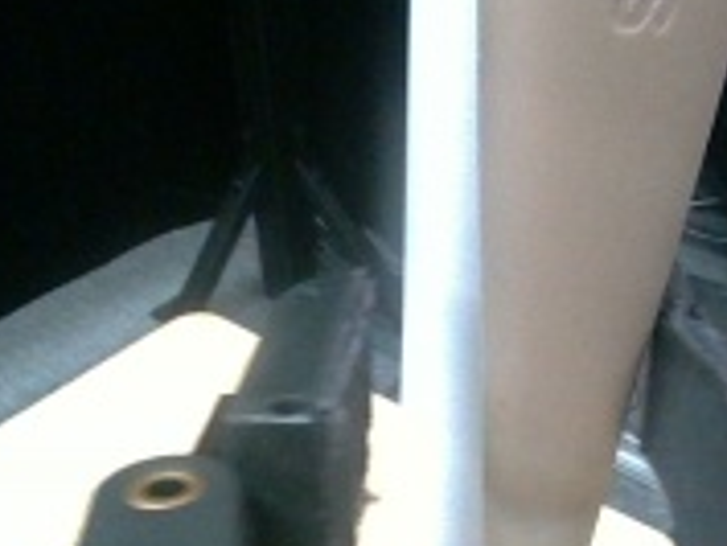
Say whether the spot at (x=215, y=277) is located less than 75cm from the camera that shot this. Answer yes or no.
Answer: no
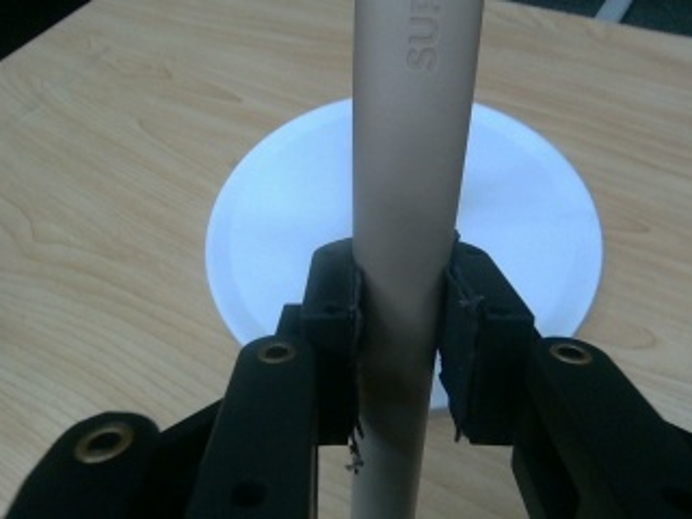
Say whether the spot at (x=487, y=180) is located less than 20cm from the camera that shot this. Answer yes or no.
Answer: no
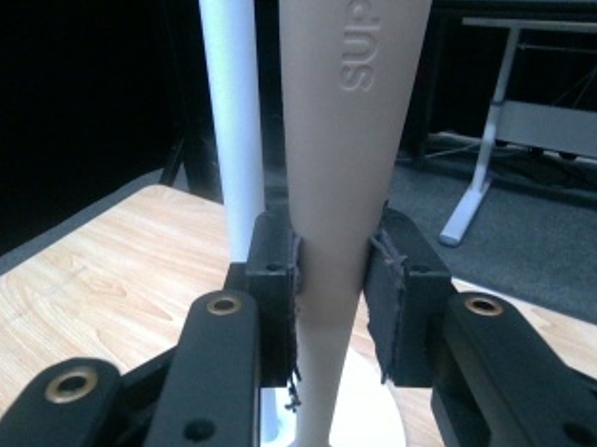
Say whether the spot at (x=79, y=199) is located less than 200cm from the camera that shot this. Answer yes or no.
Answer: yes
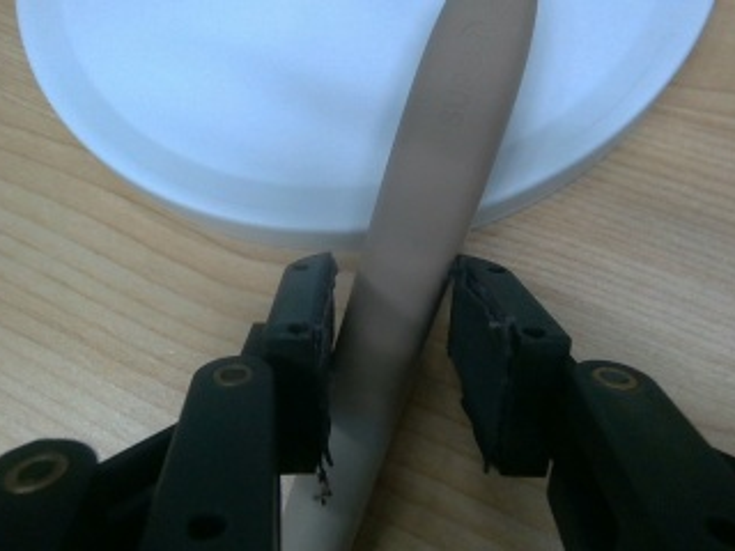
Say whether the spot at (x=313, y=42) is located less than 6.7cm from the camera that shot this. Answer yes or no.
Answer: no
